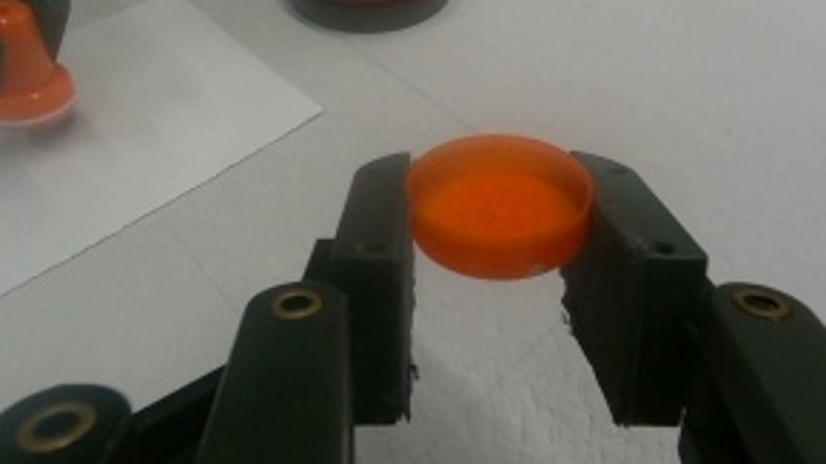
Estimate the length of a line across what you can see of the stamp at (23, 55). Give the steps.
True size: about 3.5 cm
Edges: (22, 2), (26, 125)
Size in pixels = sqrt((26 - 22)^2 + (125 - 2)^2) = 123 px
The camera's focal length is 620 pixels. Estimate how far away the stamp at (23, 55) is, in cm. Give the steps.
Depth = focal length * true size / size in pixels = 620 * 3.5 / 123 = 17.6 cm
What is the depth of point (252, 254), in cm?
16.8
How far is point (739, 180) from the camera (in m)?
0.187
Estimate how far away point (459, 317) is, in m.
0.155
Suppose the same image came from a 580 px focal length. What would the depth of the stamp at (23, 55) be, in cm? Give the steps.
Depth = focal length * true size / size in pixels = 580 * 3.5 / 123 = 16.5 cm
